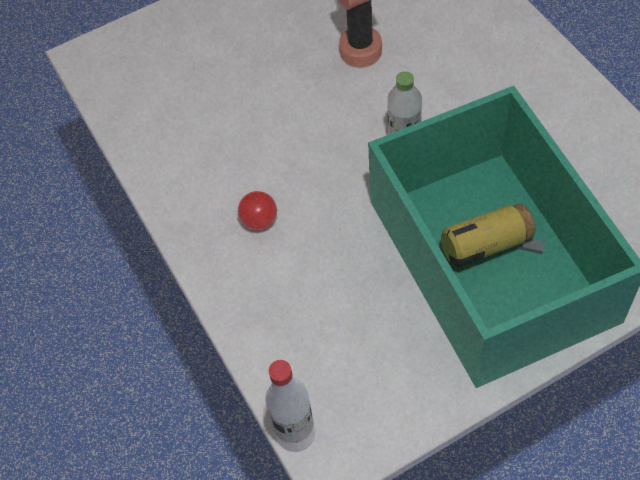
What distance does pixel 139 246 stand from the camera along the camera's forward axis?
2.42 metres

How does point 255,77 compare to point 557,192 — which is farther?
point 255,77

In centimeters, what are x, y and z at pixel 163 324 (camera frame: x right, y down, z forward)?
(-37.1, 20.0, 229.8)

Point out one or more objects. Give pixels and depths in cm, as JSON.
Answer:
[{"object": "bottle", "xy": [289, 408], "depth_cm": 131.9}]

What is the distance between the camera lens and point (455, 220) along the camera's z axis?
1638 millimetres

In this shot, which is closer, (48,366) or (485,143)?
(485,143)

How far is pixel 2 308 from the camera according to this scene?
2.35m

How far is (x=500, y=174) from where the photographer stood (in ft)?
5.52

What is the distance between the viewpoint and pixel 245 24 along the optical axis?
6.278ft

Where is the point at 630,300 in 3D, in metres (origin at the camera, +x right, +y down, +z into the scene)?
(0.465, 0.091, 1.452)

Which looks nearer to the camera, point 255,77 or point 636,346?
point 255,77

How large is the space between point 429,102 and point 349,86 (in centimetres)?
15.3

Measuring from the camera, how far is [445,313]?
1.48 metres

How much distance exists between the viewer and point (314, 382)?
1.50 metres

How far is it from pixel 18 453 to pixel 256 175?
3.014 ft

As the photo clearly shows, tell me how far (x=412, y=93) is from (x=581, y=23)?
1288 mm

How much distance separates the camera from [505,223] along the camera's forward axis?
1542 millimetres

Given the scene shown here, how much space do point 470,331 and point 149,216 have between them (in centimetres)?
61.9
